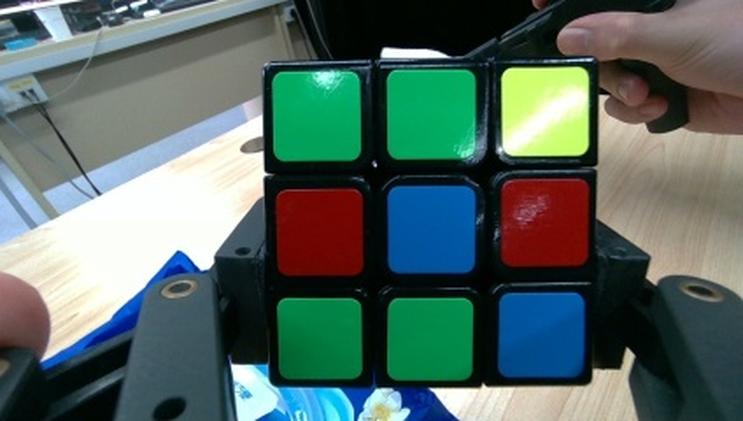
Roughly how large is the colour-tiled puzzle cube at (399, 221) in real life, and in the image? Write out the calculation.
True size ≈ 6.0 cm
Edges: (267, 221), (594, 221)
Size in the image = 594 - 267 = 327 px
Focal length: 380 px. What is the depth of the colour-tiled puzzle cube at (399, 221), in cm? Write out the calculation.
Depth = focal length × true size / size in the image = 380 × 6.0 / 327 = 7.0 cm
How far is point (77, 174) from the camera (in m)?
1.35
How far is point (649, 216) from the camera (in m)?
0.26
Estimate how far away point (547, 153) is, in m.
0.07
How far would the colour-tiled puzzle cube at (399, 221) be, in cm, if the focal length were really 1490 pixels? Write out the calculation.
Depth = focal length × true size / size in the image = 1490 × 6.0 / 327 = 27.3 cm
